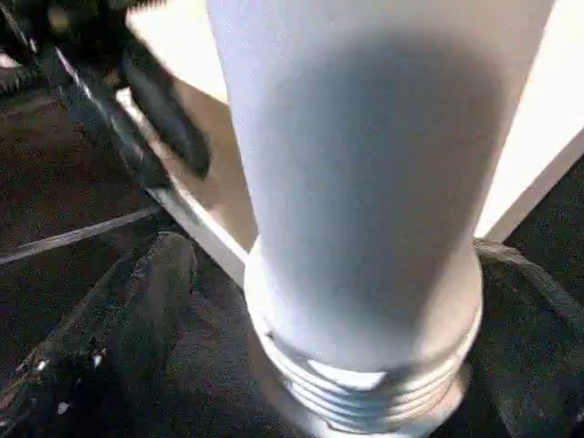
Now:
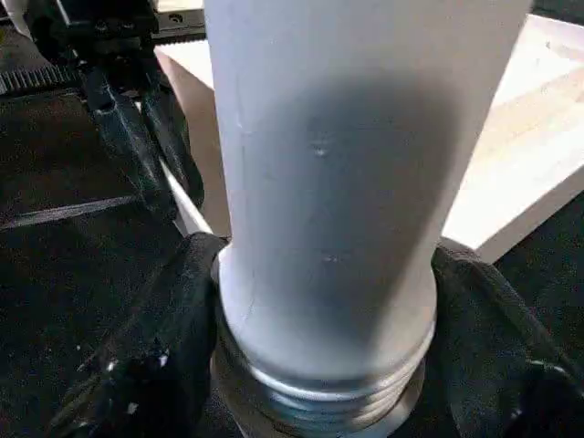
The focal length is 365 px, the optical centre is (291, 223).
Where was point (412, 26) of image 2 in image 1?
out of view
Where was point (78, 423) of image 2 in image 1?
on the gripper
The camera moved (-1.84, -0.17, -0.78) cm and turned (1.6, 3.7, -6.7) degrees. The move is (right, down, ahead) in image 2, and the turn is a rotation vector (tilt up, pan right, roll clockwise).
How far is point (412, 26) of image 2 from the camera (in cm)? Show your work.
In image 1: out of view, so can't triangulate
Depth by eye ≈ 3.8 cm
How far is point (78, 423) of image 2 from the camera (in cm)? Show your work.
In image 1: it moves with the camera, so can't triangulate
Depth by eye ≈ 5.0 cm
